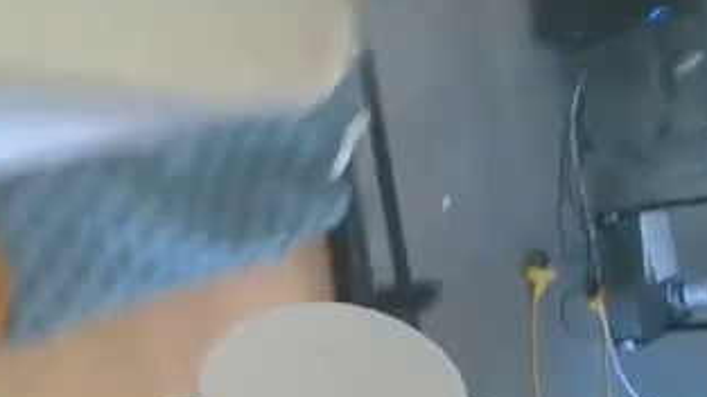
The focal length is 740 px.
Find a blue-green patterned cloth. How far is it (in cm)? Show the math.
Location: (123, 224)
Edge pixels: (164, 140), (204, 281)
Size in the image = sqrt((204 - 164)**2 + (281 - 140)**2) = 147 px
True size ~ 7.0 cm
Distance from the camera = focal length * true size / size in the image = 740 * 7.0 / 147 = 35.2 cm
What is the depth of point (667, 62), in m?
3.169
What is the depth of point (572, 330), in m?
2.887
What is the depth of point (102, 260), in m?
0.327
